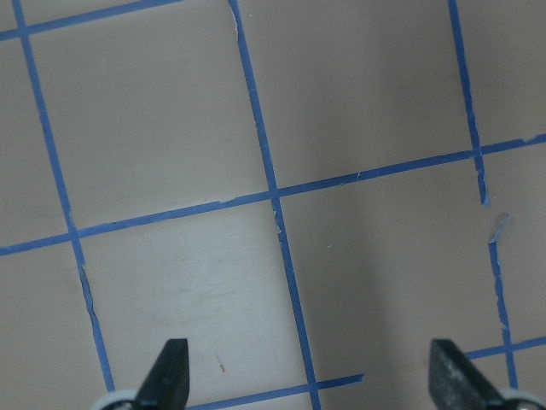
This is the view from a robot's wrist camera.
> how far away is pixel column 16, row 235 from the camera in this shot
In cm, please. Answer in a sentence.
Its depth is about 46.4 centimeters.
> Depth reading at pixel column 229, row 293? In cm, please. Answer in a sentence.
That's 47.0 centimeters.
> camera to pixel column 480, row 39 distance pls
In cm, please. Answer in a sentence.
That's 44.8 centimeters.
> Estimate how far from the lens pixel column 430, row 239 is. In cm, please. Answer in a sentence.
I'd estimate 46.6 centimeters.
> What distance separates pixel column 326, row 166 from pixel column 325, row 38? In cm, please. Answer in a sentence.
My estimate is 14.4 centimeters.
